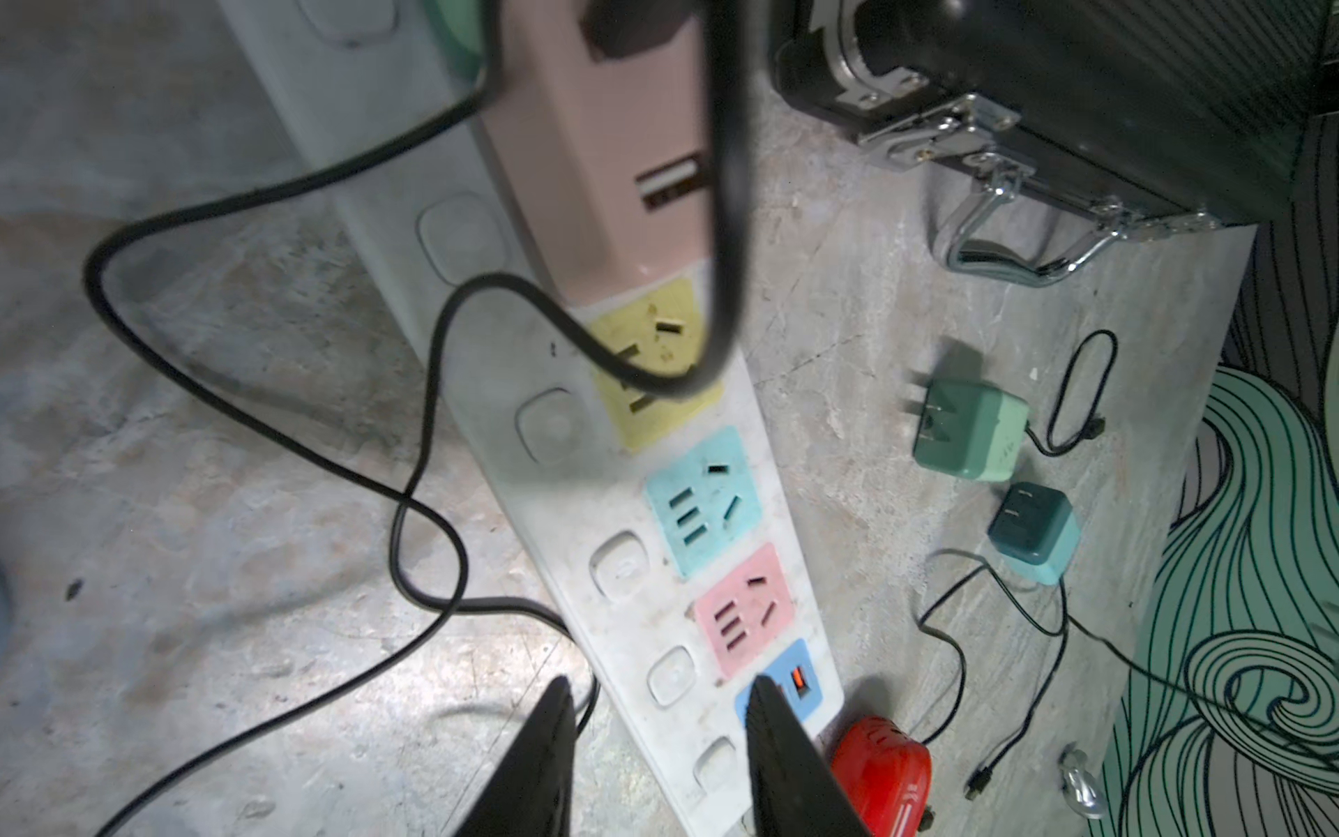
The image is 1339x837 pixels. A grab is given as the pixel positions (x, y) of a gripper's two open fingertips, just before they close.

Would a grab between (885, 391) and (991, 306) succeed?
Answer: No

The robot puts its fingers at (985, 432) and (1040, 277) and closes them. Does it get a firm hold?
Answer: No

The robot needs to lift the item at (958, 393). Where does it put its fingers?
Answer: [[928, 513], [988, 351]]

